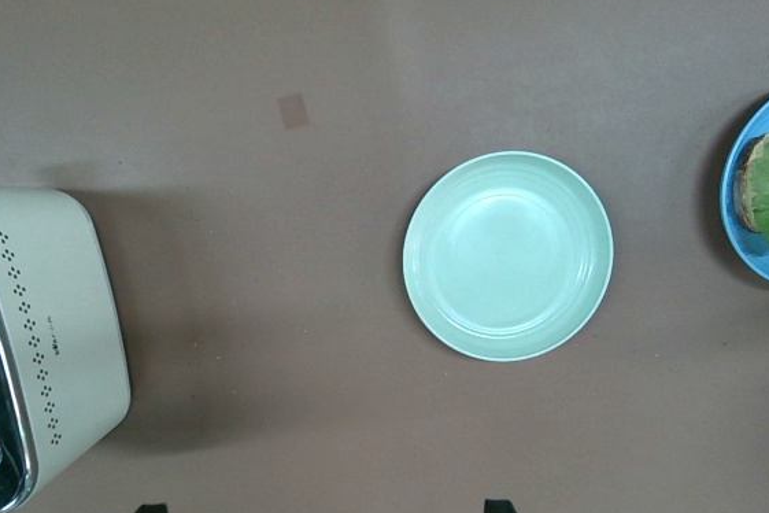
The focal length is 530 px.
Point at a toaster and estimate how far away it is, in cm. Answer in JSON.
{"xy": [17, 340], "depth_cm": 38.1}
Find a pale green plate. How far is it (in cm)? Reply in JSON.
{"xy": [507, 257], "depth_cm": 52.0}
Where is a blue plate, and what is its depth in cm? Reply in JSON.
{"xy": [742, 239], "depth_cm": 50.7}
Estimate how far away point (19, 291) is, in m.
0.390
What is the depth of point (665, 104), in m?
0.497
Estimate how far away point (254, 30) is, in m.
0.492
